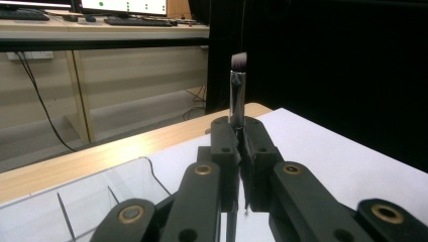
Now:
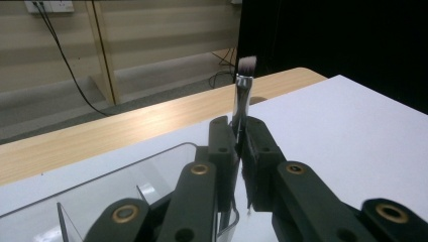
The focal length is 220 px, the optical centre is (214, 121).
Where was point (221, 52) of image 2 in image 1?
[194, 90]
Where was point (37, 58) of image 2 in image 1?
[12, 101]
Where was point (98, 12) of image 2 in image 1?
[76, 58]
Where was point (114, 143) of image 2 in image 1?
[91, 170]
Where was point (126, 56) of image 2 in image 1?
[102, 96]
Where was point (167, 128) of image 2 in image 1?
[137, 156]
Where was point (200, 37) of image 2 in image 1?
[173, 77]
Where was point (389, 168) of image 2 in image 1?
hidden
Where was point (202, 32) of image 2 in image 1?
[175, 73]
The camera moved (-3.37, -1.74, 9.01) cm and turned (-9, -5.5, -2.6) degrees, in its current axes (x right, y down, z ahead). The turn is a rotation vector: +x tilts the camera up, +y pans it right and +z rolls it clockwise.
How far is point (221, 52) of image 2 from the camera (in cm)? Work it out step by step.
Same point in image 1: (194, 90)
Lens distortion: small
Corrected for the turn = (194, 90) rotated by (9, 5.5, 2.6) degrees = (217, 53)
Disparity in x = 217 - 221 = -4 px, too small to triangulate
Depth by eye ≈ 197.4 cm
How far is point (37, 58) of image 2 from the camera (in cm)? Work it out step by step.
Same point in image 1: (12, 101)
Lens distortion: small
Corrected for the turn = (12, 101) rotated by (9, 5.5, 2.6) degrees = (45, 60)
Disparity in x = 45 - 37 = 8 px, too small to triangulate
Depth by eye ≈ 103.1 cm
